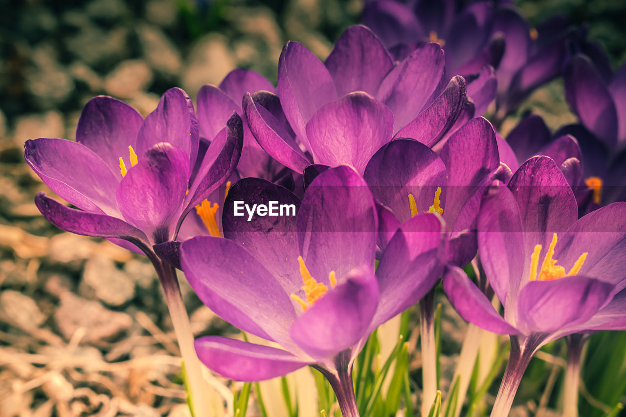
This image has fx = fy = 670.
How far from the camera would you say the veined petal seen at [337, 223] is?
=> About 17.5 centimeters.
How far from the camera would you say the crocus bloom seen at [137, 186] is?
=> About 17.5 centimeters.
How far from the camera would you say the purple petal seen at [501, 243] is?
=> About 16.6 centimeters.
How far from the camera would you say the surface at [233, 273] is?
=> About 17.4 centimeters.
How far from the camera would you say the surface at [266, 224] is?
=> About 18.3 centimeters.
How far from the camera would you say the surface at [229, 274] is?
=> About 17.3 centimeters.
